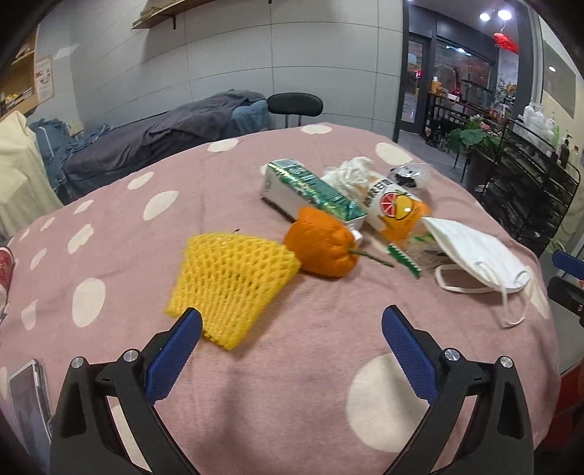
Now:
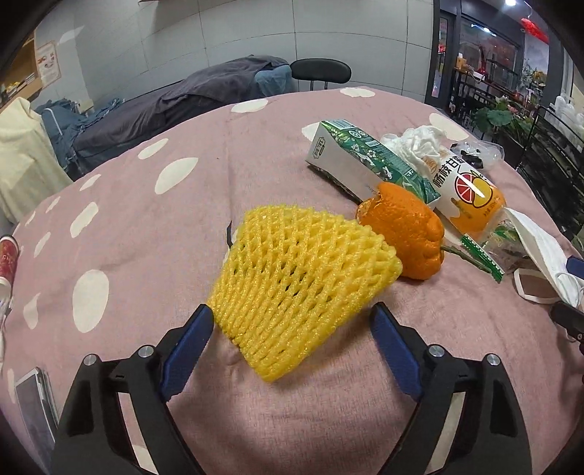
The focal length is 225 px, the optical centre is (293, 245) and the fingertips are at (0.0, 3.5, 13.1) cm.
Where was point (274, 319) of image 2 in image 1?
[224, 307]
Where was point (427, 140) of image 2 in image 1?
[356, 170]
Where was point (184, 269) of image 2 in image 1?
[165, 277]
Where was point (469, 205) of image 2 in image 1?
[392, 218]
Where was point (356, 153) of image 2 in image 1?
[293, 186]
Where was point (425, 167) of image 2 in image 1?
[355, 192]
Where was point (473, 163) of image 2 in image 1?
[406, 183]
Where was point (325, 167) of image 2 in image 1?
[273, 198]
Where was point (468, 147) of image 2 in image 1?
[403, 170]
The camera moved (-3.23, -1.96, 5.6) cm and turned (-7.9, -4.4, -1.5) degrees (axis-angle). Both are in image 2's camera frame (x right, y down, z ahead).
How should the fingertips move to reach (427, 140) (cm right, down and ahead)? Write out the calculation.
Match in image 1: (356, 170)
Lens distortion: too large to triangulate
Depth by eye ≈ 16.7 cm
Right of the camera ≈ 12.5 cm
Down from the camera ≈ -9.8 cm
From the fingertips = (right, down, depth) - fingertips = (12.5, -9.8, 16.7) - (0.0, 3.5, 13.1) = (12.5, -13.3, 3.6) cm
If I closed now, would that point be between the fingertips? no
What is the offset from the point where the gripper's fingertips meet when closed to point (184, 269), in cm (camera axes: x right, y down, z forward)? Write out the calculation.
Match in image 1: (165, 277)
Lens distortion: too large to triangulate
Depth by eye ≈ 15.9 cm
Right of the camera ≈ -8.4 cm
Down from the camera ≈ 1.8 cm
From the fingertips = (right, down, depth) - fingertips = (-8.4, 1.8, 15.9) - (0.0, 3.5, 13.1) = (-8.4, -1.7, 2.8) cm
If I closed now, would that point be between the fingertips? no
